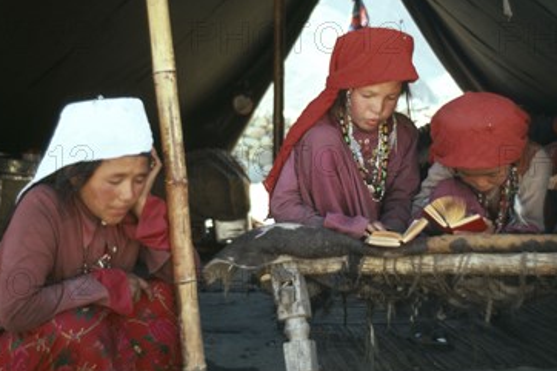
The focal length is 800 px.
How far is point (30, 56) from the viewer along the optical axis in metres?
4.82

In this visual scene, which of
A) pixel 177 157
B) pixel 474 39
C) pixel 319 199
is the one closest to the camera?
pixel 177 157

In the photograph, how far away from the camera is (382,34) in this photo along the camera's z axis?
10.5 ft

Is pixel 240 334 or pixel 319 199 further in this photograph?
pixel 240 334

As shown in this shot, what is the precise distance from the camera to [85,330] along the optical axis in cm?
258

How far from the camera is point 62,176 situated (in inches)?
104

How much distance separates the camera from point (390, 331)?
4100 millimetres

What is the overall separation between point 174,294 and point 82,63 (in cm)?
273

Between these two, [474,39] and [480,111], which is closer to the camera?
[480,111]

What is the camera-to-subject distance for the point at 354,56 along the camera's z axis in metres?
3.20

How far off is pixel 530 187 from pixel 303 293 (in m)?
1.11

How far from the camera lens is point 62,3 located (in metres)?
4.49

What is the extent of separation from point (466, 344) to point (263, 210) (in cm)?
677

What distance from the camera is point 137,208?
2.88 meters

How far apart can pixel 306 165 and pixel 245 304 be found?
7.01 ft

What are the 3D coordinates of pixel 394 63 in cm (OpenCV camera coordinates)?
(46, -48, 313)

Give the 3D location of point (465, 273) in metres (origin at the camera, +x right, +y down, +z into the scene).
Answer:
(0.62, 0.29, 2.62)

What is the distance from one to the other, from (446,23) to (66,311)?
275 cm

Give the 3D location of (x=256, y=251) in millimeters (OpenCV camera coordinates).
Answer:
(-73, 220, 2658)

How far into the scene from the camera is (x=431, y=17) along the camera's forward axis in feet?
15.3

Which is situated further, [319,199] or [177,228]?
[319,199]

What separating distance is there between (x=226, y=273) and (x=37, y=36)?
8.37 ft

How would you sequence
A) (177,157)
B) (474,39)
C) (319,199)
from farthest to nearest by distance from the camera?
(474,39), (319,199), (177,157)
